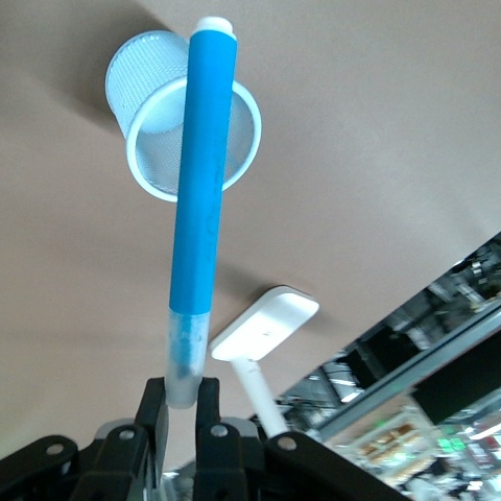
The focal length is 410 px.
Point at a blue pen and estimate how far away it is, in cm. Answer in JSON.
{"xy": [212, 52], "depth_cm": 11.6}
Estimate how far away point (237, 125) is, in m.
0.278
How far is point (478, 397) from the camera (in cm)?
124.1
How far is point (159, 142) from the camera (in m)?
0.332
